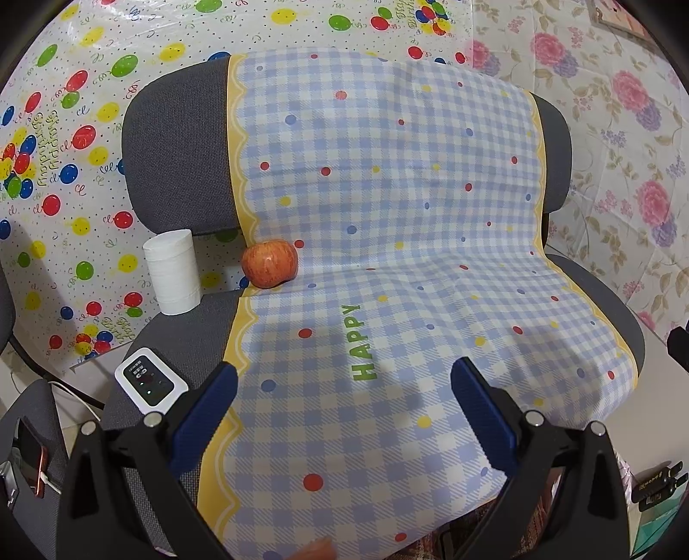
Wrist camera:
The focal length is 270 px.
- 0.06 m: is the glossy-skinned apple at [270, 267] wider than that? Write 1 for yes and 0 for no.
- 1
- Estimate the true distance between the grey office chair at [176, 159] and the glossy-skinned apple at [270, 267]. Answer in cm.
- 21.4 cm.
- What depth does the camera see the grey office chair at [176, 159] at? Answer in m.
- 0.282 m.
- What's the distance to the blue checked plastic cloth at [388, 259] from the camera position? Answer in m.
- 0.437 m.
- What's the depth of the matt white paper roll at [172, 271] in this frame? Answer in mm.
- 294 mm.
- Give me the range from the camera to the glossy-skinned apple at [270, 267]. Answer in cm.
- 34.8 cm.
